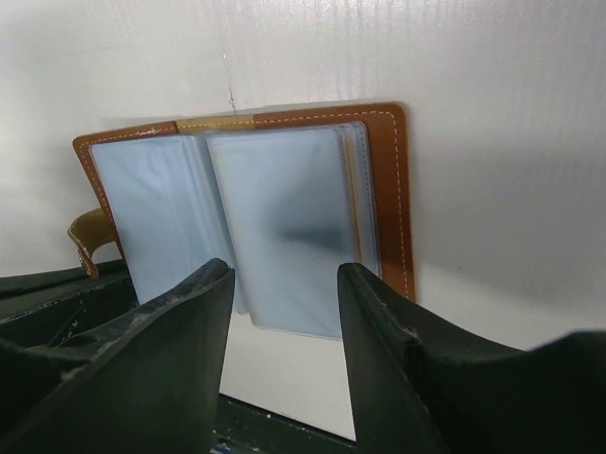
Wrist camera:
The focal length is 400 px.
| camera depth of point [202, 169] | 17.6 cm. |
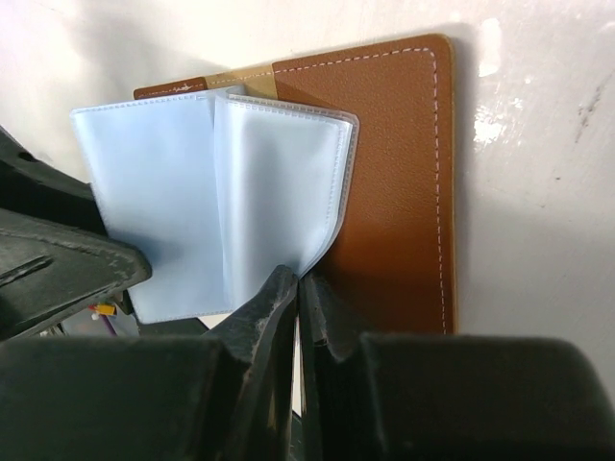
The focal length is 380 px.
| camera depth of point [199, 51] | 15.1 cm. |
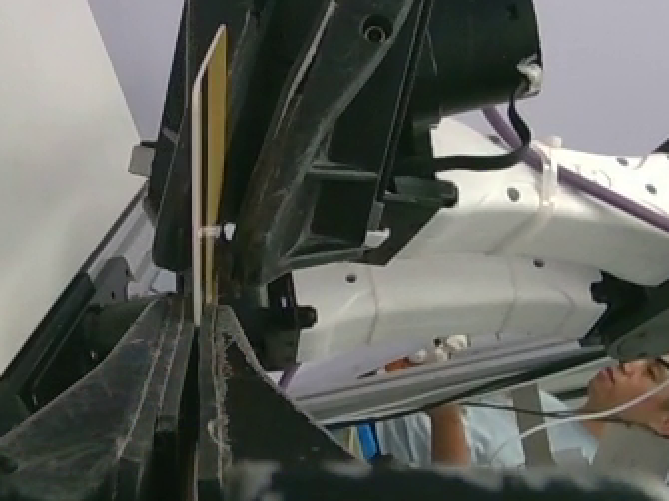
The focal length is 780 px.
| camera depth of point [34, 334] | 46.5 cm. |
